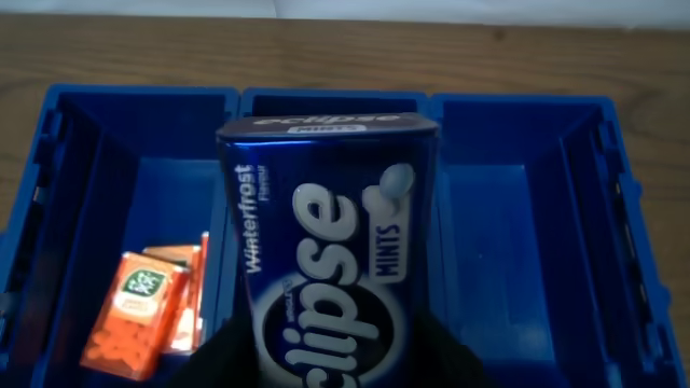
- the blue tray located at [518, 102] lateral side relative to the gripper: Right
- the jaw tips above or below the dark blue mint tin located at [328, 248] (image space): Below
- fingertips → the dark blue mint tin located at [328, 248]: 4.4 cm
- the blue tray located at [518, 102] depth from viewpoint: 18.9 cm
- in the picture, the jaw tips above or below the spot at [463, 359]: Above
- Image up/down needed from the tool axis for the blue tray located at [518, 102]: Up
